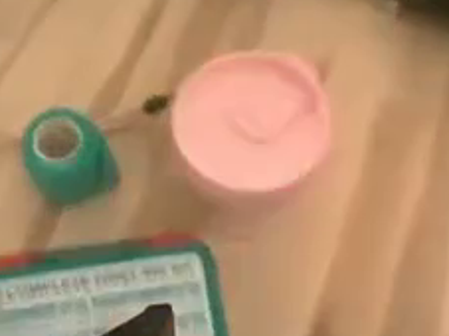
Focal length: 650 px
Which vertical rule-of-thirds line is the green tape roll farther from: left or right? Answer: Right.
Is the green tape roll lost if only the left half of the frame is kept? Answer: No.
